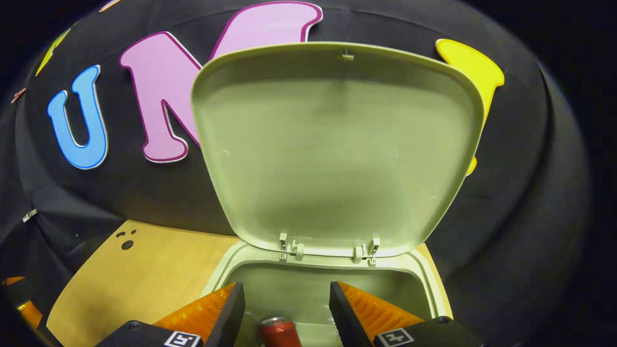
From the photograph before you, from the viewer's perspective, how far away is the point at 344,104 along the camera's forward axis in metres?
0.117

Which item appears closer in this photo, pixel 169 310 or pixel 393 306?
pixel 393 306

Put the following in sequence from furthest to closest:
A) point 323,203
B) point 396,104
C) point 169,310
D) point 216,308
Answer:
point 169,310, point 323,203, point 396,104, point 216,308

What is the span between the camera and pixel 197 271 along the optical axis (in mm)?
408

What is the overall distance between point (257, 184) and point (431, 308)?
191mm

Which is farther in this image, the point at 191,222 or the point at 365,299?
the point at 191,222

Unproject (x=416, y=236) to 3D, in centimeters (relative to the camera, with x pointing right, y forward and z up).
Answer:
(10.4, 16.6, -6.3)

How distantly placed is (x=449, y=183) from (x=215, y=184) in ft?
0.606

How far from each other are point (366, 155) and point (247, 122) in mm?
82

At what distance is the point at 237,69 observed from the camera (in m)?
0.105

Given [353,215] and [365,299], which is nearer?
[365,299]

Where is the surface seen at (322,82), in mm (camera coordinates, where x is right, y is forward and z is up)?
(10, 110, 61)

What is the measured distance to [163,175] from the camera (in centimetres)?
36.8

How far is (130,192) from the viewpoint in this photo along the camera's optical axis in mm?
410

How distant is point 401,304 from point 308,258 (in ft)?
0.405

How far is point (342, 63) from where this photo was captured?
0.334 feet

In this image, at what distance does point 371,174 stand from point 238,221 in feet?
0.415

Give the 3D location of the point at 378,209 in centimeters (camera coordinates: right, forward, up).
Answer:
(5.7, 15.7, -3.1)

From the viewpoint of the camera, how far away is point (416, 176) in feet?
0.446

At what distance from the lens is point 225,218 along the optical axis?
18.34 inches

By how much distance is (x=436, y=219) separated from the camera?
0.150m

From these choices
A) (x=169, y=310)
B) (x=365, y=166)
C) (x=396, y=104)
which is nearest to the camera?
(x=396, y=104)

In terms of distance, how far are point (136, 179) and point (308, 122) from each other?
49.2 centimetres
